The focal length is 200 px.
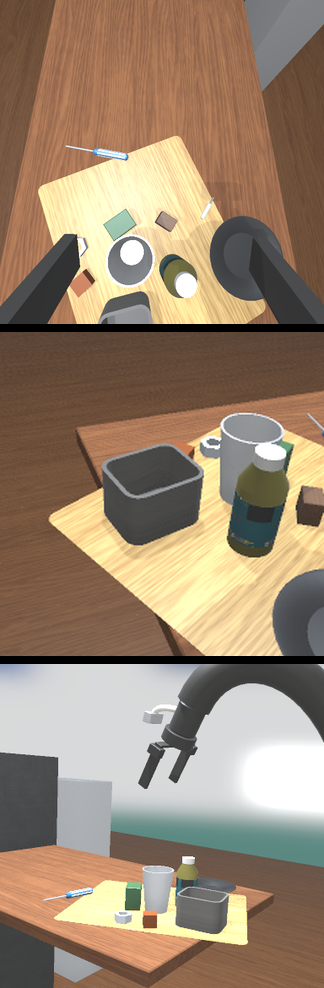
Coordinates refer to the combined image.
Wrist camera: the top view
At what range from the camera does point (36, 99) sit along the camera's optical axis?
463 mm

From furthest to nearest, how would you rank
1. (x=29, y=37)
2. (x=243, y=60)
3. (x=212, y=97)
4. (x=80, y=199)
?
(x=29, y=37) > (x=243, y=60) > (x=212, y=97) > (x=80, y=199)

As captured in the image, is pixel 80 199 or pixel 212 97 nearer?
pixel 80 199

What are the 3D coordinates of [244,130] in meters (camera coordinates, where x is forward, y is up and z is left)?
(0.503, 0.080, -0.210)

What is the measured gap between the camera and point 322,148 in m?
1.409

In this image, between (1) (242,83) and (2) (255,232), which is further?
(1) (242,83)

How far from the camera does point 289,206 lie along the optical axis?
48.95 inches

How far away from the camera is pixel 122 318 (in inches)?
13.62

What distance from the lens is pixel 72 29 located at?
539mm

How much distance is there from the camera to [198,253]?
0.398 metres

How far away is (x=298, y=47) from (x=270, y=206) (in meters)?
0.934

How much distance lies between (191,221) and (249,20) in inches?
44.90

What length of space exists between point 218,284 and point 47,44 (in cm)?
69.3

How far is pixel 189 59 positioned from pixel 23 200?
1.735ft

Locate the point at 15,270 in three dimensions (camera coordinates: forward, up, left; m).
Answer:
(0.353, -0.196, 0.264)

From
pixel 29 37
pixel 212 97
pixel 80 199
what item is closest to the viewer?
pixel 80 199

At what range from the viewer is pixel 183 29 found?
58.7cm

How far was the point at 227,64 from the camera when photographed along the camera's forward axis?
564mm

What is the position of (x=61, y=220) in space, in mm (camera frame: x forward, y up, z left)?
(388, -115, 197)

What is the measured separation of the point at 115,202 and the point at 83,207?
6.4 cm

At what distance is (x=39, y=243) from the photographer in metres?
0.371

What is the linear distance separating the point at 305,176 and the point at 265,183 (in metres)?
1.120

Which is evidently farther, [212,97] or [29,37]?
[29,37]
